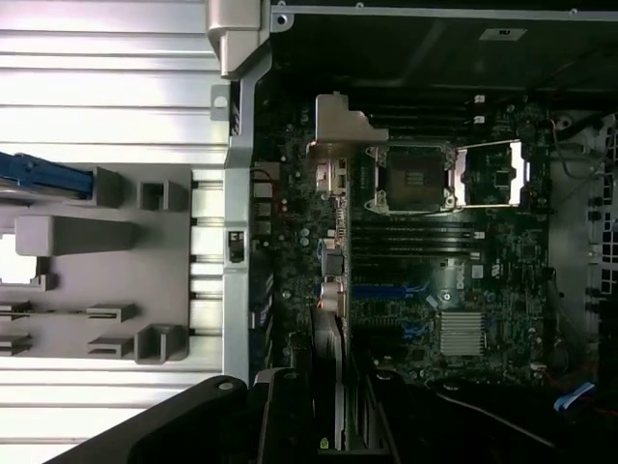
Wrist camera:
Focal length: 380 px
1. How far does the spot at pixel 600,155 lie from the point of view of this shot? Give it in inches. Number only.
15.8
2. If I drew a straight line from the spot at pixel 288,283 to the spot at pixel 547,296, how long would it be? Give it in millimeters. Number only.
271
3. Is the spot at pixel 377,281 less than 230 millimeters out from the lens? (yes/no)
No.
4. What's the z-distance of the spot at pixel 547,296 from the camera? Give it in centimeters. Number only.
39.5
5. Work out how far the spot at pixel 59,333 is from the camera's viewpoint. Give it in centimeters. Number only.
40.2
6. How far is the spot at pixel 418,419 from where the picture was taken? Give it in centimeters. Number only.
8.5
